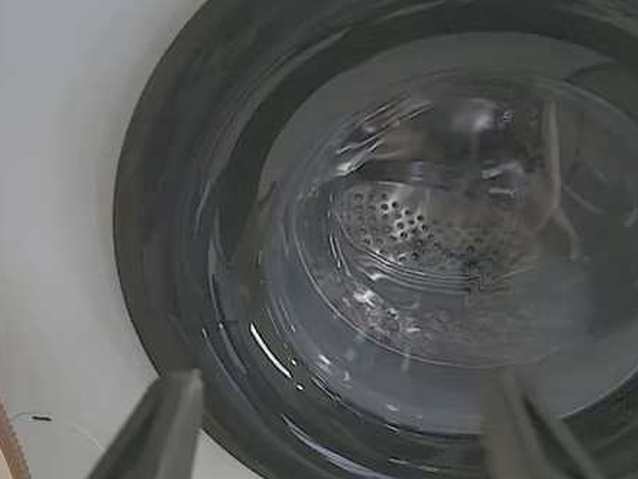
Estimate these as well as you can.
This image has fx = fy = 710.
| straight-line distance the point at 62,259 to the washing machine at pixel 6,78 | 14 cm |
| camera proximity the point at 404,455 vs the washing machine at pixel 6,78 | the washing machine at pixel 6,78 |
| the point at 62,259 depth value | 55 cm |
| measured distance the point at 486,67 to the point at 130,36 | 22 cm |
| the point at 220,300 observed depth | 53 cm |
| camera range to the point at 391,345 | 58 cm |
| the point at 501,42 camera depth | 42 cm |
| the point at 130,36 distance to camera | 45 cm |
